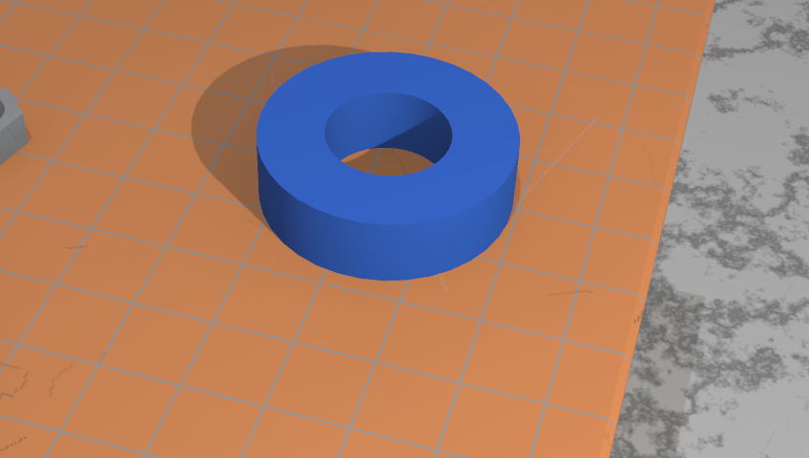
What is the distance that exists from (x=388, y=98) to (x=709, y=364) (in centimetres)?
110.6

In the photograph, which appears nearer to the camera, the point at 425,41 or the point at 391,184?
the point at 391,184

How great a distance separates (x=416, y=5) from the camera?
44.2 cm

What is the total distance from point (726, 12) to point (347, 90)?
1544 mm

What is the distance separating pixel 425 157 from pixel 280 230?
4.9 cm

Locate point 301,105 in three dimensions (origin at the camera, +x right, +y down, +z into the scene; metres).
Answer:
(-0.026, -0.031, 0.378)

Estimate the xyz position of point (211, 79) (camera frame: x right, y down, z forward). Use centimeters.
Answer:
(-5.4, -4.2, 41.4)

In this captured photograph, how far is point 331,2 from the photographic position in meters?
0.44

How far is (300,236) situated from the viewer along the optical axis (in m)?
0.36

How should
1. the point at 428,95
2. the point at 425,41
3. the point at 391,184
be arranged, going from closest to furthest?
1. the point at 391,184
2. the point at 428,95
3. the point at 425,41

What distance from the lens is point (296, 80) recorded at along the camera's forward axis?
0.39 m

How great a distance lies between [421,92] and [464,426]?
0.10m

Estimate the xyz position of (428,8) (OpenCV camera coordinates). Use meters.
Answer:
(0.007, -0.066, 0.442)

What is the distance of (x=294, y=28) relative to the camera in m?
0.43

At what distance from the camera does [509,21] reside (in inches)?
17.26

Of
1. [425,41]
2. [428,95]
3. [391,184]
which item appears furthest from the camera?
[425,41]

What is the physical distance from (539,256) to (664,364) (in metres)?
1.09

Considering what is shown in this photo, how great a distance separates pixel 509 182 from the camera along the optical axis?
0.36 metres

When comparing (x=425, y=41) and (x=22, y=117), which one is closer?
(x=22, y=117)

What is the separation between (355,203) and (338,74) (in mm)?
49

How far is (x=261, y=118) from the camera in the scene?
0.37m

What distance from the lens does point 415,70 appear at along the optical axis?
39.0 centimetres

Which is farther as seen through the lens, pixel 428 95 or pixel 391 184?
pixel 428 95
